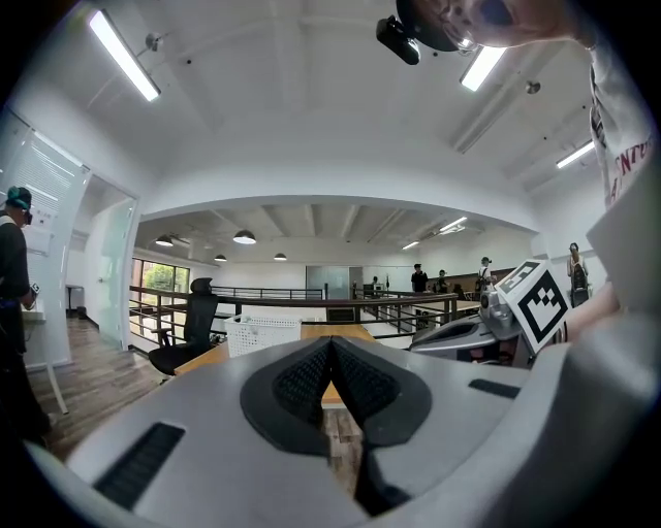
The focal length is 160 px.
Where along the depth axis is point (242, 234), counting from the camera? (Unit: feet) About 10.4 feet.
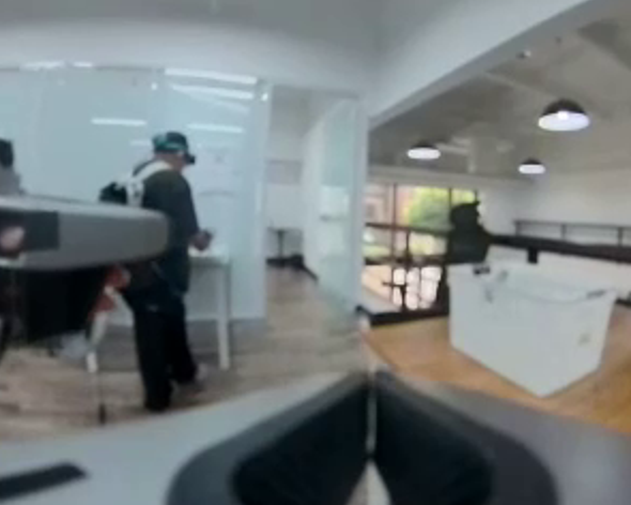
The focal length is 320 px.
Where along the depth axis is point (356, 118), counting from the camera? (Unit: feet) About 10.3 feet.
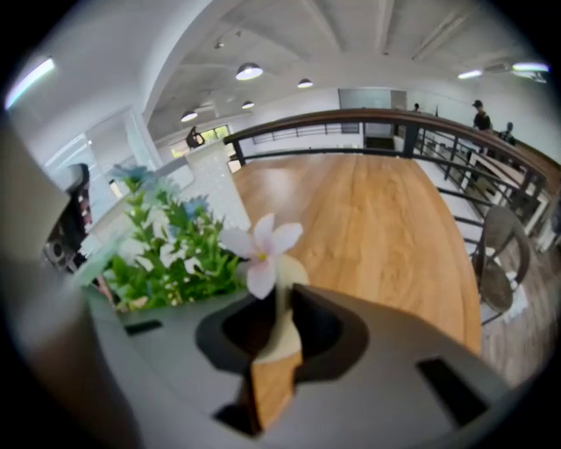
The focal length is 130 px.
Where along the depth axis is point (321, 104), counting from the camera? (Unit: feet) About 15.1 feet.
